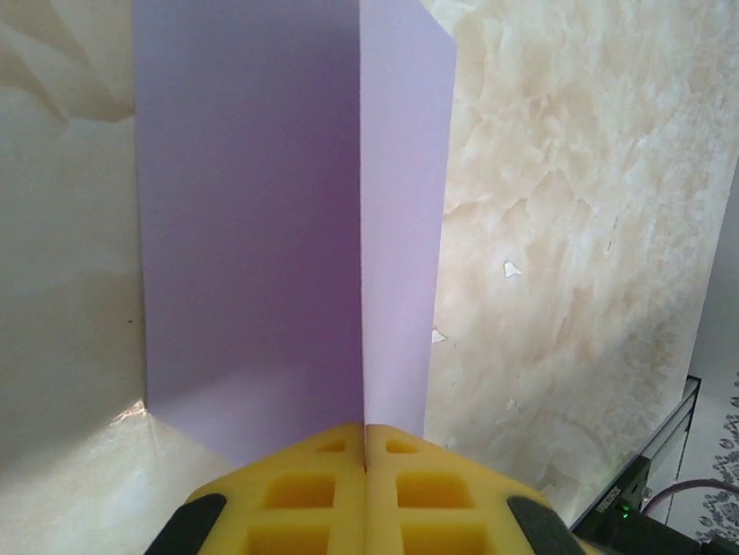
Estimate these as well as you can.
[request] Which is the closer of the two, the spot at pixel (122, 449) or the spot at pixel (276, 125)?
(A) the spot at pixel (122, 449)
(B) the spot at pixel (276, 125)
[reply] B
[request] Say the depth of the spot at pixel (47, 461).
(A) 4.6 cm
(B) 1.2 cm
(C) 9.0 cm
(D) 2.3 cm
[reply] C
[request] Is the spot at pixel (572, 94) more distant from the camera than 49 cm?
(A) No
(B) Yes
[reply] A
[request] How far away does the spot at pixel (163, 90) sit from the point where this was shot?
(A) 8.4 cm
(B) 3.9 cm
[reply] A
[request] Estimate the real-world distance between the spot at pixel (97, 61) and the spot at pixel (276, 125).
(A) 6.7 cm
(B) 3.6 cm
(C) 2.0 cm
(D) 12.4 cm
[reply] B
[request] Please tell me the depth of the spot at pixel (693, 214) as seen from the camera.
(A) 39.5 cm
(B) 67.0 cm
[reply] A
